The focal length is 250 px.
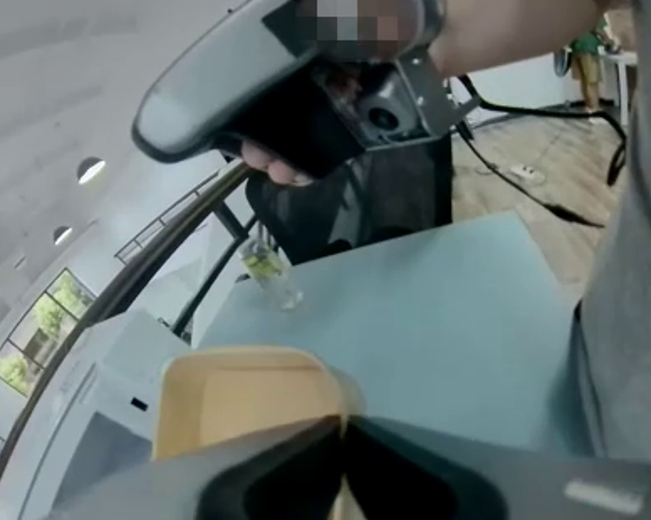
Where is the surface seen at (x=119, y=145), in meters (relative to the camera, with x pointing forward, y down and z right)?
(3.718, -2.179, -3.657)

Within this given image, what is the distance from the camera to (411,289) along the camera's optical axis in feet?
1.445

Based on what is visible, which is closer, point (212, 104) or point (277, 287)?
point (212, 104)

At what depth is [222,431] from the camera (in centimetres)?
15.2

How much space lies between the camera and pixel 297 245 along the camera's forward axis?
2.391 feet

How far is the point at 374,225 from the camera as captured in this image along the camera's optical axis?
0.627 m

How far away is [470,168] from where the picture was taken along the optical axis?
7.630 feet

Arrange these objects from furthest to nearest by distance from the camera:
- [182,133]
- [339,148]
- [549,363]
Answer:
1. [549,363]
2. [339,148]
3. [182,133]

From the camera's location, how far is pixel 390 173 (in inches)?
22.08

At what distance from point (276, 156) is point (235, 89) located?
49 millimetres

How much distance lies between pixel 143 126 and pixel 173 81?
0.062ft

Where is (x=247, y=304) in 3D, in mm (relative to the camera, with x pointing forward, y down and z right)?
(670, 120, -214)

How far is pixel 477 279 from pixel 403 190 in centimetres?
27.2

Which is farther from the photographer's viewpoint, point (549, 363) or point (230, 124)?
point (549, 363)

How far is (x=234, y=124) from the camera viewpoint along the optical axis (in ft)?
0.335

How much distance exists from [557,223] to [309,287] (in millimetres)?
1716

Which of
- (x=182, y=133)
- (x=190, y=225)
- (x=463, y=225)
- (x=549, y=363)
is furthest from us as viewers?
(x=190, y=225)

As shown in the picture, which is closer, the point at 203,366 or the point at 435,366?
the point at 203,366

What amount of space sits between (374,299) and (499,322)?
0.218 metres

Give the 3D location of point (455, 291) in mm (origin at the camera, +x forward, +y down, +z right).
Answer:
(392, 48, 216)

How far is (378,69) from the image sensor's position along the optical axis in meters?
0.123

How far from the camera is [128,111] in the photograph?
3.392m

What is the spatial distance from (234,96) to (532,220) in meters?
1.973
